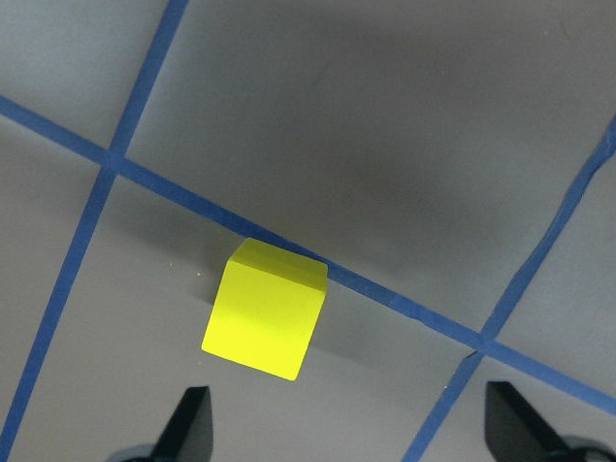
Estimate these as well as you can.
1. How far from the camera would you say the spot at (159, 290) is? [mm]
271 mm
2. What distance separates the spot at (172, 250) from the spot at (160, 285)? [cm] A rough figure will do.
2 cm
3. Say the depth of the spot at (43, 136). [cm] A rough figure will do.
26 cm
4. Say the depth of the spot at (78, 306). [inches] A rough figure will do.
11 in
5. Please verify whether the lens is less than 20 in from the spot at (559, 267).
Yep
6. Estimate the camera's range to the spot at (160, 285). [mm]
271 mm
